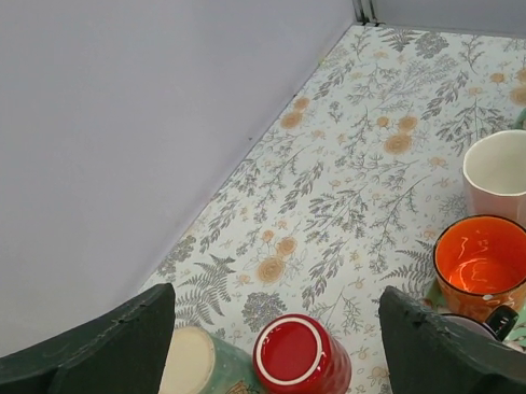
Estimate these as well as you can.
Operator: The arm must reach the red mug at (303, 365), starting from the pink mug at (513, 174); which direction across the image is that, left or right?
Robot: left
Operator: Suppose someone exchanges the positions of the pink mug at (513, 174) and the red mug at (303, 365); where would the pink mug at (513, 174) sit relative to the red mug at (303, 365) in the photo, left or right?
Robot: left
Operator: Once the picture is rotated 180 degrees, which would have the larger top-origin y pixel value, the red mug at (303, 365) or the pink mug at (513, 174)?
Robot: the pink mug
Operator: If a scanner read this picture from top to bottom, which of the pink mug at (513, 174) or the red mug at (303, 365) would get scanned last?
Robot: the red mug
